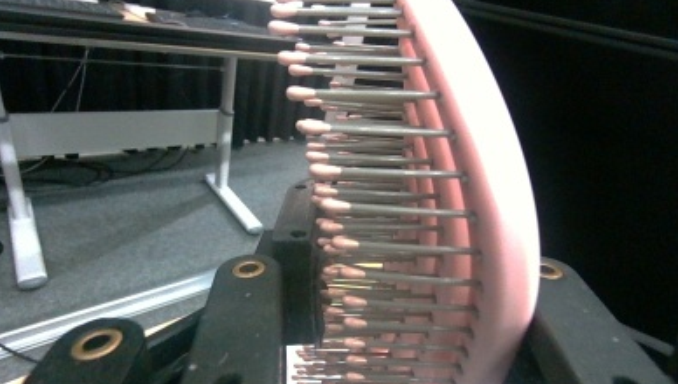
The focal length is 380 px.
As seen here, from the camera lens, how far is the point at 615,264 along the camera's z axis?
3.114 feet

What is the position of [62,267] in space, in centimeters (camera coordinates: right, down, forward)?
(-90.3, 24.8, 122.5)

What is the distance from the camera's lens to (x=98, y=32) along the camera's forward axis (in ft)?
2.553

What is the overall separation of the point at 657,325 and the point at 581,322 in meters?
1.157

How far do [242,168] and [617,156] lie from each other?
5.542ft

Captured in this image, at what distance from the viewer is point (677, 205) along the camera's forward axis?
2.788 feet

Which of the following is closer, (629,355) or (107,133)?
(629,355)

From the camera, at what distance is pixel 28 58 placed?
135.1 cm

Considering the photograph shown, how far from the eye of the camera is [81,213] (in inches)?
58.15

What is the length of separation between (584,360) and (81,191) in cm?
191.6

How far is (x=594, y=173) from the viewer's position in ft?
3.121

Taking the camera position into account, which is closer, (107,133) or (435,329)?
(435,329)

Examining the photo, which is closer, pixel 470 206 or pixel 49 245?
pixel 470 206

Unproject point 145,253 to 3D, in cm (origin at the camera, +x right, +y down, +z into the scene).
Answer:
(-69.8, 22.4, 136.3)

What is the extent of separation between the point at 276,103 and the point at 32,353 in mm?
1729

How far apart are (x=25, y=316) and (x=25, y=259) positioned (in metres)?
0.210

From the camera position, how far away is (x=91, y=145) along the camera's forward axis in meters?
1.423

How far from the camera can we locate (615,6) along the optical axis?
89.1 centimetres

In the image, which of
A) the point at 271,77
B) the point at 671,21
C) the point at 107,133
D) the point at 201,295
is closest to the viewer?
the point at 671,21

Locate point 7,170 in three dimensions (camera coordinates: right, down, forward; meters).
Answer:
(-1.085, -0.072, 1.236)

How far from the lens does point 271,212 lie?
1.768m

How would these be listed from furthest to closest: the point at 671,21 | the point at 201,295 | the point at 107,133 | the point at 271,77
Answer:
1. the point at 271,77
2. the point at 107,133
3. the point at 201,295
4. the point at 671,21

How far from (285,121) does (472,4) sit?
1.556 meters
